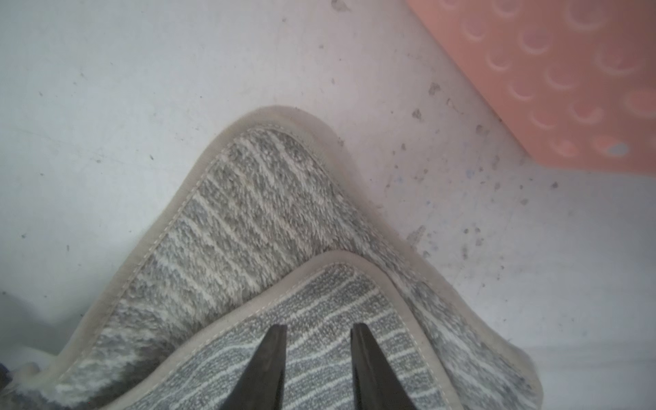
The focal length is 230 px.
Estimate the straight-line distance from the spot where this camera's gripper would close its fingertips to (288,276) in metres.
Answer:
0.03

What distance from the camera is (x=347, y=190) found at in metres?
0.12

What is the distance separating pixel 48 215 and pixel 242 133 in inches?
4.33

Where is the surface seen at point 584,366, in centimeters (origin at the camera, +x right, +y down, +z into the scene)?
(15.9, 9.0, 13.8)

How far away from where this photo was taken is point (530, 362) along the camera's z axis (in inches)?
5.39

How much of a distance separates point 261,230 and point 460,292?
0.378ft

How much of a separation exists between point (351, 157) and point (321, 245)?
0.04 m

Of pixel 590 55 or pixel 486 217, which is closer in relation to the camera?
pixel 590 55

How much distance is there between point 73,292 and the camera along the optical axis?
126 mm

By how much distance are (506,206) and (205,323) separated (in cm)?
17.2

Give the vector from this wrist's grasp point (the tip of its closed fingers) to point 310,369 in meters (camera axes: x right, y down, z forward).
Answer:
(-0.007, 0.035, 0.034)

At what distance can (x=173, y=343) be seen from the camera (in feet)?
0.41

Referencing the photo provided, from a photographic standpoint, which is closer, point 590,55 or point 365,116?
point 590,55

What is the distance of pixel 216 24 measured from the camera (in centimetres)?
10.6

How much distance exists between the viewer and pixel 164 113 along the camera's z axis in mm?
112

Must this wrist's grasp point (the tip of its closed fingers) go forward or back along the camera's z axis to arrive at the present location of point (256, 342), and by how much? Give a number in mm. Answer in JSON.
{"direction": "forward", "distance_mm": 26}

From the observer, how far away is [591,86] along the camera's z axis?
0.07 m

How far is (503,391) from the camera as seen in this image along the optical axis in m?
0.14

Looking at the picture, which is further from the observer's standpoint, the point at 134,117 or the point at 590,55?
the point at 134,117

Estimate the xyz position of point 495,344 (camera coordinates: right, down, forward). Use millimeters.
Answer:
(99, 74, 130)

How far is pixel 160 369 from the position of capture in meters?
0.12

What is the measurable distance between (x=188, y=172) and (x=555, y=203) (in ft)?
0.63

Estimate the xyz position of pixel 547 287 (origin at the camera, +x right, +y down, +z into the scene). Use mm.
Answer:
(128, 44, 129)

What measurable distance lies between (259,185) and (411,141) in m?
0.08

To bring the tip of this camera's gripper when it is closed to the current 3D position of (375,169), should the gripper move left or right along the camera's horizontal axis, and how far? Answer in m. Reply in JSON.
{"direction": "right", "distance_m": 0.027}
